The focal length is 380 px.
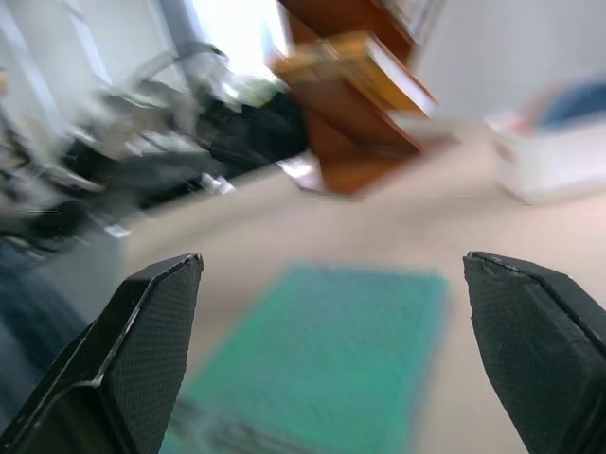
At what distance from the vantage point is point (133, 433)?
6.3 cm

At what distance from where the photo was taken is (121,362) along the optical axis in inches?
2.38

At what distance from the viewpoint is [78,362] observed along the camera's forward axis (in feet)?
0.20

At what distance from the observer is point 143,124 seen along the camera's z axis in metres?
0.43

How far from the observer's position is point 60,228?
17.58 inches

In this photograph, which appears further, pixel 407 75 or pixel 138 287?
pixel 407 75

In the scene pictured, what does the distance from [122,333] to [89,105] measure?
43.8 centimetres

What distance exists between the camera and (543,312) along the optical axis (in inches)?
2.68

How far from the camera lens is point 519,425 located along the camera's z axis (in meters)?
0.07

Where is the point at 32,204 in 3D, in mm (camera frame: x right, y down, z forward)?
(-309, -26, 431)

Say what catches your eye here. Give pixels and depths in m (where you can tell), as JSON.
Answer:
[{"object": "bookshelf", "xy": [355, 141]}, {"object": "book", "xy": [351, 71], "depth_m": 0.480}]

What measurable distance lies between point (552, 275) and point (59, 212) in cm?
49.4

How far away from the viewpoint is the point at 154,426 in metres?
0.07

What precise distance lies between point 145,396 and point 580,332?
0.251 feet

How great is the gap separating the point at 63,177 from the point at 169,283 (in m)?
0.43

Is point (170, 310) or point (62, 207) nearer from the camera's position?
point (170, 310)

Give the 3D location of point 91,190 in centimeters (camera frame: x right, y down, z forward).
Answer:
(-24.3, -4.2, 43.6)

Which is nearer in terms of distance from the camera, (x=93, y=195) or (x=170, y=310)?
(x=170, y=310)
